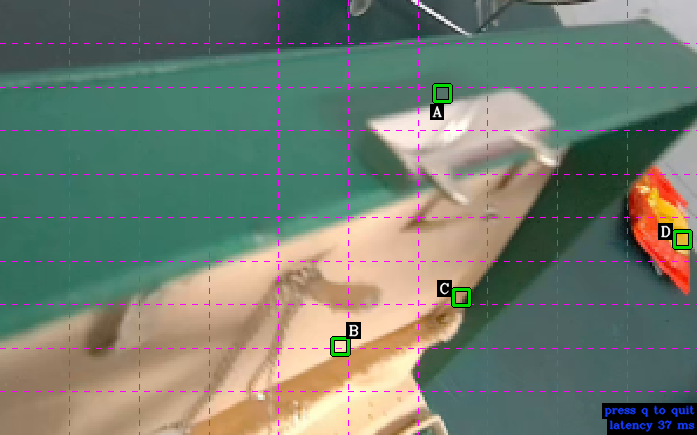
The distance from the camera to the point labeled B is 0.191 m.
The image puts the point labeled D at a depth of 0.574 m.
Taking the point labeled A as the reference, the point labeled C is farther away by 0.119 m.
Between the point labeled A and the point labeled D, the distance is 0.565 m.
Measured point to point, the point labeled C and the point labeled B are 0.057 m apart.
